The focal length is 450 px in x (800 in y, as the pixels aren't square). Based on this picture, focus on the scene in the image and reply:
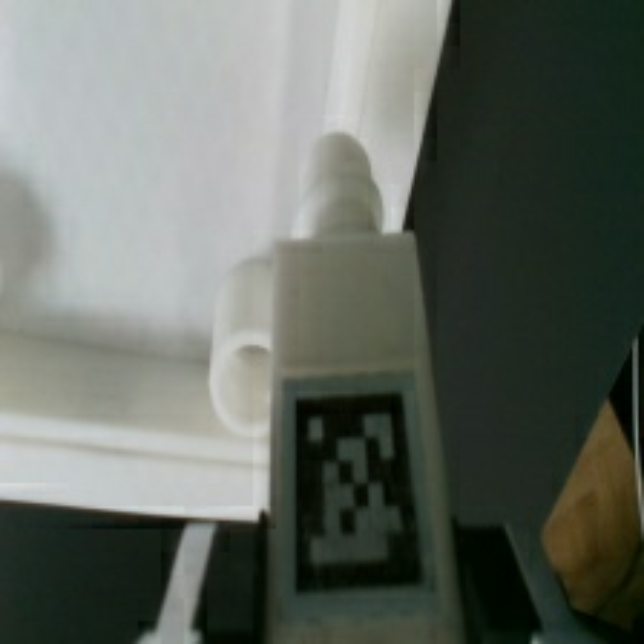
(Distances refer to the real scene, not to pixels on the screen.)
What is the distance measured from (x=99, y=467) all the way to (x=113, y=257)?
0.050m

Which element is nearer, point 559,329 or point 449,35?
point 449,35

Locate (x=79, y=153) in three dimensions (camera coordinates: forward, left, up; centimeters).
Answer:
(16.4, 8.9, 3.3)

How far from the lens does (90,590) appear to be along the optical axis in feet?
0.853

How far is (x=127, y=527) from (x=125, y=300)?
3.51 inches

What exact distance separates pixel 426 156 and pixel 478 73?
0.083ft

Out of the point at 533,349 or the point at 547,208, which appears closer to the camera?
the point at 547,208

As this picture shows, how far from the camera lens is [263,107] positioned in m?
0.165

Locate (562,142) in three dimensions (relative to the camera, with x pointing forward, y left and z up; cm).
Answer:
(18.6, -9.6, 4.0)

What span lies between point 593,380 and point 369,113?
17.2cm

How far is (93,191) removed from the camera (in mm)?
169

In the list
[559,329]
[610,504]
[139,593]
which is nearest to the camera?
[559,329]

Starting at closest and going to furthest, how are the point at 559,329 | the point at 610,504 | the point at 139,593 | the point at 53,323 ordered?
the point at 53,323 < the point at 559,329 < the point at 139,593 < the point at 610,504

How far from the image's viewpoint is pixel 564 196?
19.7 cm

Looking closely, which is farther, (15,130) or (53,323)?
(53,323)

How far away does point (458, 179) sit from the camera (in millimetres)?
188

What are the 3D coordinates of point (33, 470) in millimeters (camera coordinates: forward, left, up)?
(186, 120, -35)

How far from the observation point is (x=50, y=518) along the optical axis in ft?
0.766

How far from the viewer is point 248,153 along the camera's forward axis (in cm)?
17.1

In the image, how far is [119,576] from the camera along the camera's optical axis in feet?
0.846

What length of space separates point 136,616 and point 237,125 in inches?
7.67

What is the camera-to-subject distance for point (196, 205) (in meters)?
0.176
